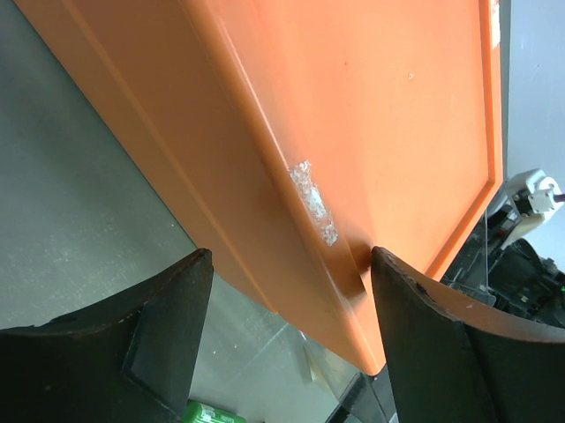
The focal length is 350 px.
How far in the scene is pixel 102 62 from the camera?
13.0 centimetres

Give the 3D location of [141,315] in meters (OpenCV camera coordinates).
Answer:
(-0.034, 0.025, 0.081)

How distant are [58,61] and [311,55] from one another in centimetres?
14.6

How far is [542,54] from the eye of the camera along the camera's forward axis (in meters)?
0.58

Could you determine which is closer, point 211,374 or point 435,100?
point 435,100

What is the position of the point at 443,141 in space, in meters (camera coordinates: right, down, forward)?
(0.077, -0.035, 0.168)

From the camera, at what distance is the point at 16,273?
181 mm

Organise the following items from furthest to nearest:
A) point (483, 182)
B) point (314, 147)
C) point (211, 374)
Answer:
point (211, 374)
point (483, 182)
point (314, 147)

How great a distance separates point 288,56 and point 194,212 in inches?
4.44

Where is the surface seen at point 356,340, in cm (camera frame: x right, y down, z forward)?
(3.0, 5.5, 14.7)

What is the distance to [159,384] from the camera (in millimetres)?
92

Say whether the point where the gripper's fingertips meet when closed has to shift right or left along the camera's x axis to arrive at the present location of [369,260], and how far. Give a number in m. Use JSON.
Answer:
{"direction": "right", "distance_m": 0.033}

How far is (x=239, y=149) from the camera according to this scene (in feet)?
0.33

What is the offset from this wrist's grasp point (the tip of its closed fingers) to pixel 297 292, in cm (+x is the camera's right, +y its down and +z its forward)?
(0.4, 1.6, 0.4)

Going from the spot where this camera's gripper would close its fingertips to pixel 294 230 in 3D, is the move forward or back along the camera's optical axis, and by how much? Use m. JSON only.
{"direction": "back", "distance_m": 0.039}

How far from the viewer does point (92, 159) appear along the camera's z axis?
7.60 inches

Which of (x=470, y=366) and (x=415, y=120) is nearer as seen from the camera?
(x=470, y=366)

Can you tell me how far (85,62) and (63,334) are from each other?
13.0cm

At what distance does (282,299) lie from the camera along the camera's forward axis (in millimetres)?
179

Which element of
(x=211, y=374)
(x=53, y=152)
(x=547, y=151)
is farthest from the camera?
(x=547, y=151)

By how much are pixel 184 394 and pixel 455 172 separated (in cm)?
16.7

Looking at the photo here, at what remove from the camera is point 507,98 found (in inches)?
25.32

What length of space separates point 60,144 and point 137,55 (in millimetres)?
107

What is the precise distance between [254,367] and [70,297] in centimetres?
18.3

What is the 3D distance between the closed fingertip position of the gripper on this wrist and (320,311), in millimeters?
27

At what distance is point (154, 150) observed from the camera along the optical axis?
15.7 cm
